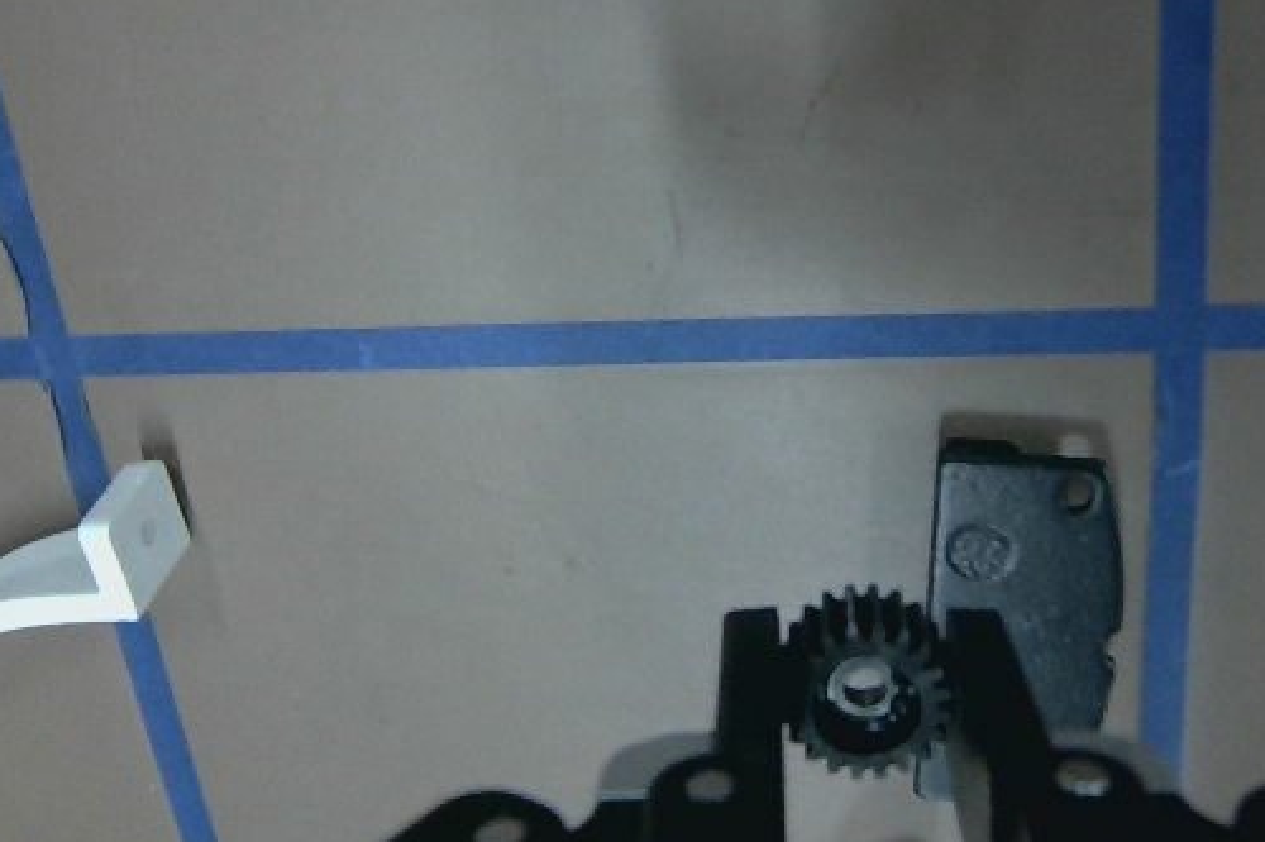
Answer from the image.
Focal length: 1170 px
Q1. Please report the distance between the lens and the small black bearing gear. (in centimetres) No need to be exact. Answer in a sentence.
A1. Its depth is about 15 centimeters.

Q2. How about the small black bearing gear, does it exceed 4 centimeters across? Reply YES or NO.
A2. NO

